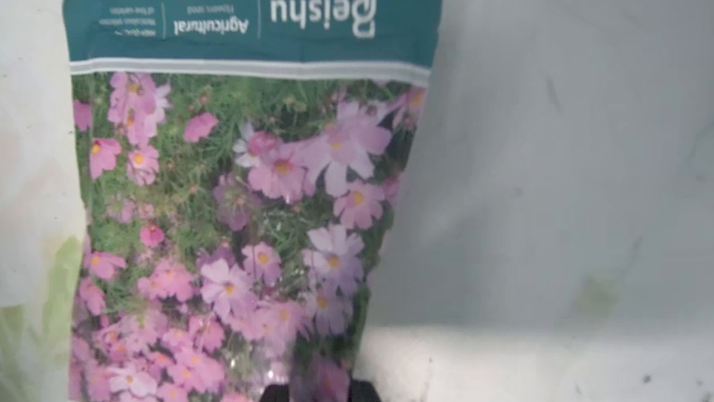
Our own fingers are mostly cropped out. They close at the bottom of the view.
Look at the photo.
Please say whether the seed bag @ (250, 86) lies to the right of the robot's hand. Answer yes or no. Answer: no
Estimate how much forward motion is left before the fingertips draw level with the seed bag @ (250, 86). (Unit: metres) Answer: 0.036
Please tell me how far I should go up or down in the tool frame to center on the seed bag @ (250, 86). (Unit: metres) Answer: 0.065 up
